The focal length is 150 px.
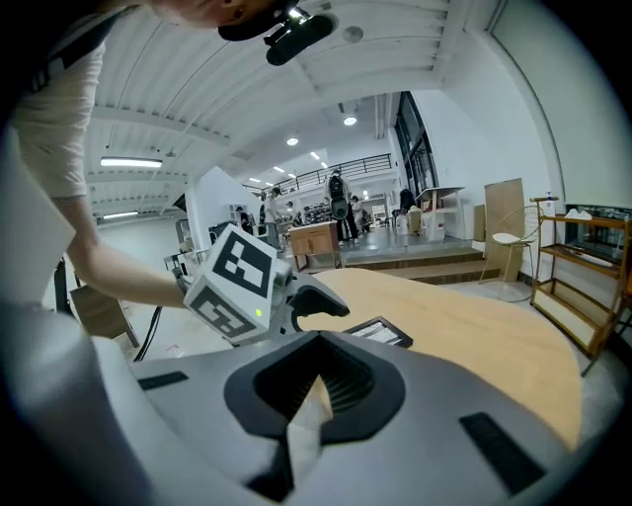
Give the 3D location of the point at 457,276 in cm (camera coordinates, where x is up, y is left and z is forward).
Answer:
(-19.9, -135.7, 114.3)

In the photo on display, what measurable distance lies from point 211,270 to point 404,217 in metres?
3.559

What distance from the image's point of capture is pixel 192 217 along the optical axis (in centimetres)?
319.3

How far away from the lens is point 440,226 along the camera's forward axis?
1.836m

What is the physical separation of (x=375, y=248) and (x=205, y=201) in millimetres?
4550

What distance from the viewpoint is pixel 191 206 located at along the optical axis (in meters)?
3.103

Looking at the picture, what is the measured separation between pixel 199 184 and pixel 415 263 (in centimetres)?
482.4

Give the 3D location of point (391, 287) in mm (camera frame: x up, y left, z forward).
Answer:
(-121, -282, 541)

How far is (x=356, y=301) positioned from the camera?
0.494 meters

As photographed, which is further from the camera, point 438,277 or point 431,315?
point 438,277

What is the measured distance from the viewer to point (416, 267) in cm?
152.5

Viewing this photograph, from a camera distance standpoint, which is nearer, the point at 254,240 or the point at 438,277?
the point at 254,240

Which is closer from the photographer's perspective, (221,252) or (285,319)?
(221,252)

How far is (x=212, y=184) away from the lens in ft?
12.637

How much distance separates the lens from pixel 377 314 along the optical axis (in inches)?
15.83

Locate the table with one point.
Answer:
(475, 325)

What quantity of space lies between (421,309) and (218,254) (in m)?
0.482

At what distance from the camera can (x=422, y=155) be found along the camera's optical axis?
133.36 inches
